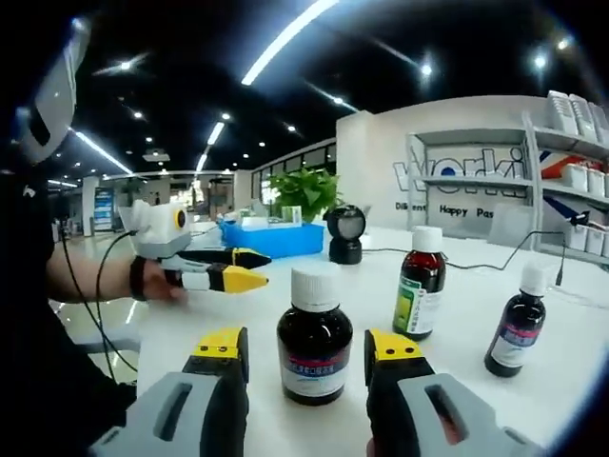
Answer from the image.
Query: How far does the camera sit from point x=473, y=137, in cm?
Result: About 158.0 cm
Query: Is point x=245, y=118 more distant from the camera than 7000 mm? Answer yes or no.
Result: No
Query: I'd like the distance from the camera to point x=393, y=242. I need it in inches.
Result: About 28.6 in
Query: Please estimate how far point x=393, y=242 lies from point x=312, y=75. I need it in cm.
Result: About 273.3 cm
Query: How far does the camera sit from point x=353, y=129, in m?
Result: About 3.116 m
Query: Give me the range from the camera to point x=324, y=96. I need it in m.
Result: About 2.744 m
